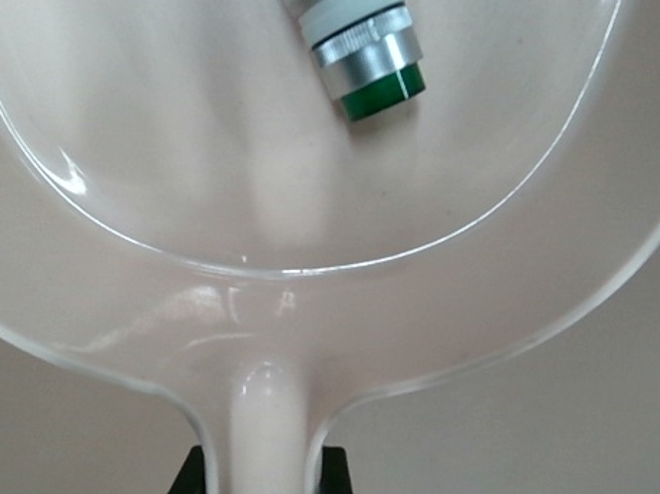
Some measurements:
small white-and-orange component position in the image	No small white-and-orange component in view
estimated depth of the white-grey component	159 millimeters
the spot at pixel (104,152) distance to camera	171 millimeters
